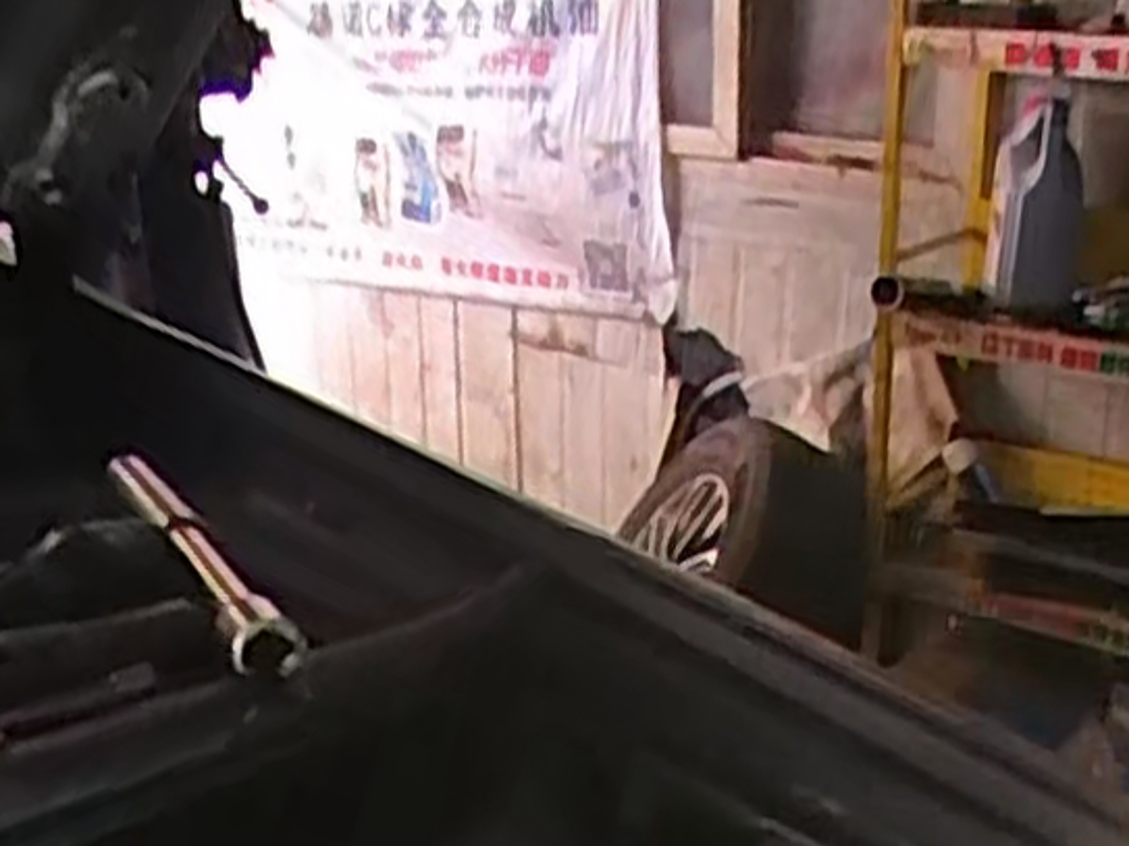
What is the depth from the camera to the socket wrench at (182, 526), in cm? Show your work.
Edge pixels: (107, 465), (292, 674)
True size across the view ≈ 10.1 cm
Size in pixels = √((292 - 107)² + (674 - 465)²) = 279 px
Focal length ≈ 1470 px
Depth = focal length · true size / size in pixels = 1470 · 10.1 / 279 = 53.2 cm
